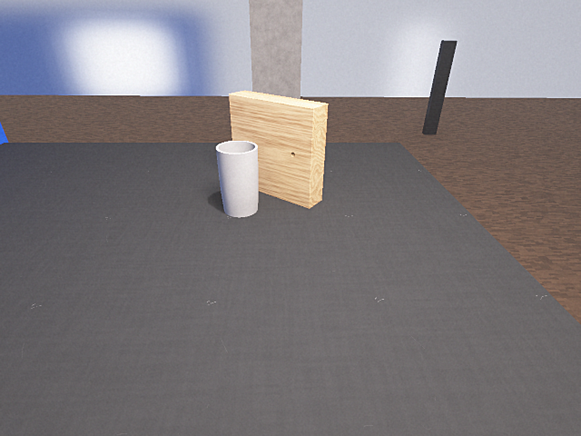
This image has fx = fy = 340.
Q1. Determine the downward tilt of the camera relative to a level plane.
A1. around 30°

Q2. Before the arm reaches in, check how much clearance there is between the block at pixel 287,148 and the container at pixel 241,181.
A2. around 3.4cm

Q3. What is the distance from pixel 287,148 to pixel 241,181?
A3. around 8.5cm

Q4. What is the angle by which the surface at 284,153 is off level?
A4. around 90°

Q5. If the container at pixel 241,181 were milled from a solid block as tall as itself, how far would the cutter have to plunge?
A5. around 9.1cm

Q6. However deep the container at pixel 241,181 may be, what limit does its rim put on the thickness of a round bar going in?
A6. around 5.0cm

